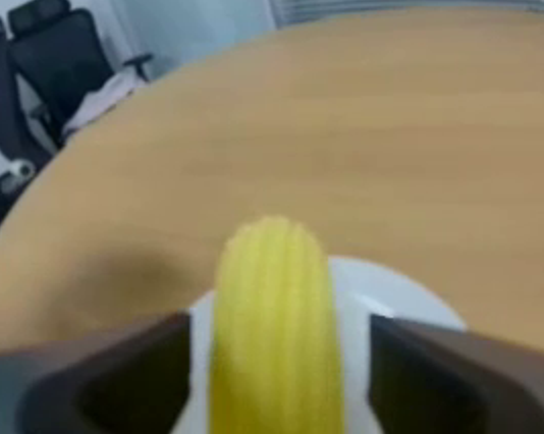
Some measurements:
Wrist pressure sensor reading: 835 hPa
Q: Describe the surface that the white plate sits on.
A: a light brown wooden table
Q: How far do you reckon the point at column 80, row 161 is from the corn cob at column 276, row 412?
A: 405 millimetres
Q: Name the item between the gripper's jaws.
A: a yellow corn cob
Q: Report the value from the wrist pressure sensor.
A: The wrist pressure sensor reads 835 hPa.
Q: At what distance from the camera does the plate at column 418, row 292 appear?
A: 141 millimetres
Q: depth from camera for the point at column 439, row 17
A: 501 millimetres
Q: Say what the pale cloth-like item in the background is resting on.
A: a black office chair
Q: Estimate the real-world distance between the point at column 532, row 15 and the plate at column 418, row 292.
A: 687 millimetres
